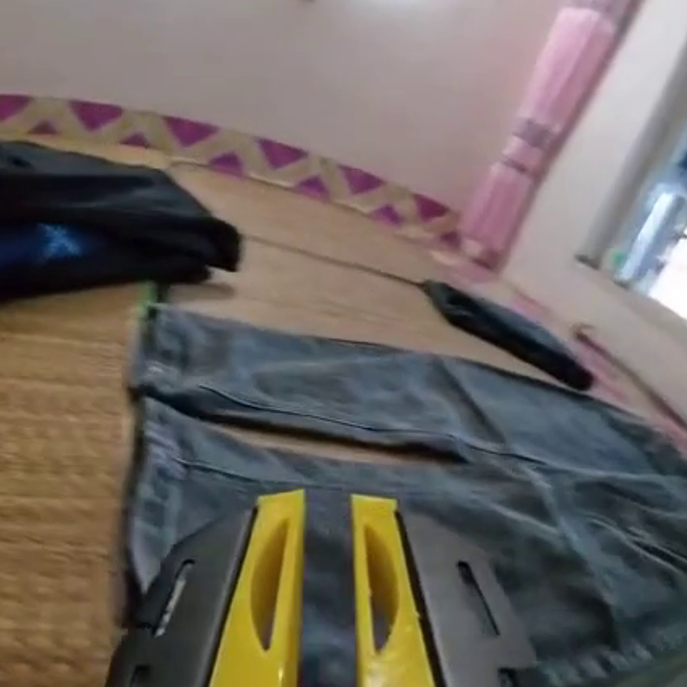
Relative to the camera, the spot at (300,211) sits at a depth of 141.7 cm.
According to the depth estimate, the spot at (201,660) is 6.2 cm from the camera.
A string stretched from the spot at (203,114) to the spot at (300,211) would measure 73.5 cm.
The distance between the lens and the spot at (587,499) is 41.4 cm.
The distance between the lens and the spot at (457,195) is 220.3 cm.
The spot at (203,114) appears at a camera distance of 172.8 cm.
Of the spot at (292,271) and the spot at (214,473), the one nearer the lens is the spot at (214,473).
